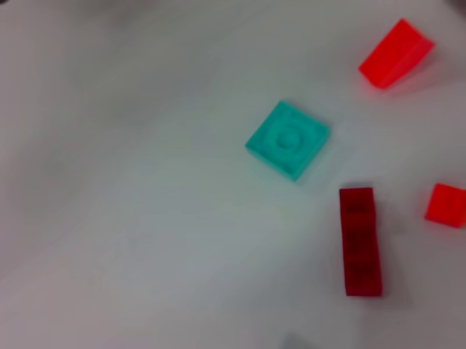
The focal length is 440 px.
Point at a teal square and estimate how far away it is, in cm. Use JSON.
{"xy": [287, 140], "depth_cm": 23.2}
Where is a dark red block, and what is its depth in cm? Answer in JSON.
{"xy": [360, 241], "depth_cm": 20.6}
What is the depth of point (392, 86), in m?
0.235
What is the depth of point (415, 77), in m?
0.234
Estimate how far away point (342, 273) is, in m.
0.210
